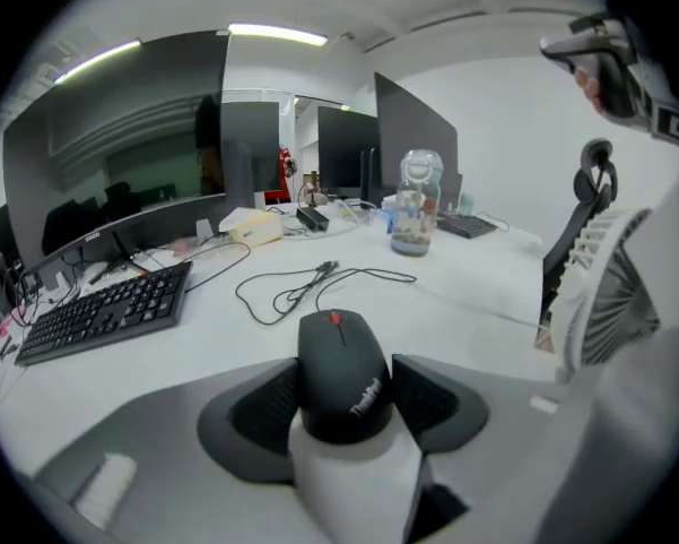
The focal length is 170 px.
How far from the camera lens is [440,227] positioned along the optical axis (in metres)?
0.502

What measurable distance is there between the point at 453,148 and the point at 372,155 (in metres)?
0.472

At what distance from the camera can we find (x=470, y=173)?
1.345 m

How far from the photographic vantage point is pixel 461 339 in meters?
0.131

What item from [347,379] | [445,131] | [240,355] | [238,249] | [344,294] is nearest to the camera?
[347,379]

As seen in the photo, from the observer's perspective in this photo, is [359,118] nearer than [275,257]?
No

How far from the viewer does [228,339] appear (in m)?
0.134

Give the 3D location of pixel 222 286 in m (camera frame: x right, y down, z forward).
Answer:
(-0.161, 0.019, 0.208)

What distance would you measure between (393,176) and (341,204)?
0.222 m

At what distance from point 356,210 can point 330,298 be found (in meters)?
0.591

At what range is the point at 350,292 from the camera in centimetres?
20.0

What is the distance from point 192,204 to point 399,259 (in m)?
0.394

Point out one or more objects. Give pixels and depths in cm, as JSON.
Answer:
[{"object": "black computer mouse", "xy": [345, 372], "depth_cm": 8.9}]

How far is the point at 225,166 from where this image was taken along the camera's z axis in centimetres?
32.8

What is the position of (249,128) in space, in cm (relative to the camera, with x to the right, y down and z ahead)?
(-32.7, -52.3, 47.2)

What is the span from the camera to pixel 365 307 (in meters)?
0.178

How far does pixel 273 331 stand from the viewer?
14.6 cm

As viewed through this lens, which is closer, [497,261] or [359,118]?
[497,261]
